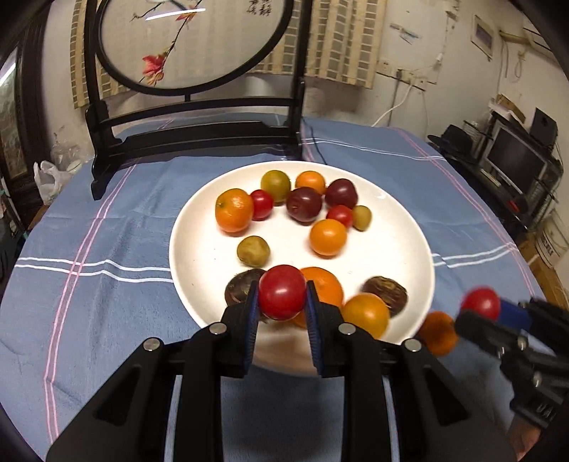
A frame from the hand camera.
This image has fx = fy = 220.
(1) Is the width of the red tomato at column 282, row 292 small enough for fingers that open to 4 centimetres?
a) No
b) Yes
Solution: b
(2) Using the white plate at column 398, row 249 as the baseline, is the red tomato at column 282, row 292 farther from the camera or closer to it?
a) farther
b) closer
Solution: b
(3) For the red tomato at column 282, row 292 to end up at the white plate at column 398, row 249, does it shift right or left?
a) left
b) right
Solution: b
